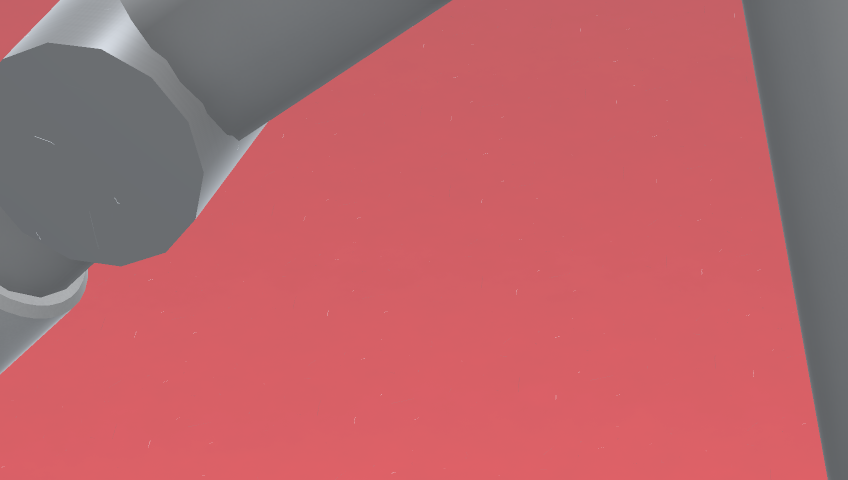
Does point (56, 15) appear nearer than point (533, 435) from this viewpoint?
Yes

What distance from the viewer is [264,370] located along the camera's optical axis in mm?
2615

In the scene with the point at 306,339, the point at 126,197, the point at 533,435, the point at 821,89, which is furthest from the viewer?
the point at 306,339

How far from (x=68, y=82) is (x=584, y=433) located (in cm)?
179.3

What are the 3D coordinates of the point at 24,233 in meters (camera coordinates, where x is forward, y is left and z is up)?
(0.790, 0.124, 0.002)

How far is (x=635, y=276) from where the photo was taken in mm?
2754

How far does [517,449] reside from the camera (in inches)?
97.72

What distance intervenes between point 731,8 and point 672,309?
0.747 m

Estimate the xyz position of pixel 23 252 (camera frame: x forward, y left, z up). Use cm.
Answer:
(79.5, 12.5, -0.4)

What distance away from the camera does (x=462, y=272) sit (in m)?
2.772

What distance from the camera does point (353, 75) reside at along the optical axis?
10.463 ft

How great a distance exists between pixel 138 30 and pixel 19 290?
0.106 meters

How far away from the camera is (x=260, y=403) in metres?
2.564

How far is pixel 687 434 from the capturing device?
2496 millimetres

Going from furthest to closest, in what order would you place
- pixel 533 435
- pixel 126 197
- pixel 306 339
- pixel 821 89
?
pixel 306 339 > pixel 533 435 > pixel 126 197 > pixel 821 89

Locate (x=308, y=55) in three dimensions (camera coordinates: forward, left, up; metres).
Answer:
(0.731, 0.033, 0.053)

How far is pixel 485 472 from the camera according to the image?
8.040 ft

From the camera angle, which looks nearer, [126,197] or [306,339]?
[126,197]

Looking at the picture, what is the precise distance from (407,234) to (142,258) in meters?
2.078

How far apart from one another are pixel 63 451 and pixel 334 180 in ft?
1.933

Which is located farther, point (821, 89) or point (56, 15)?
point (56, 15)

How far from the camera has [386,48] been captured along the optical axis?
10.671 feet

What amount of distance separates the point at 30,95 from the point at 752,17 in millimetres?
215
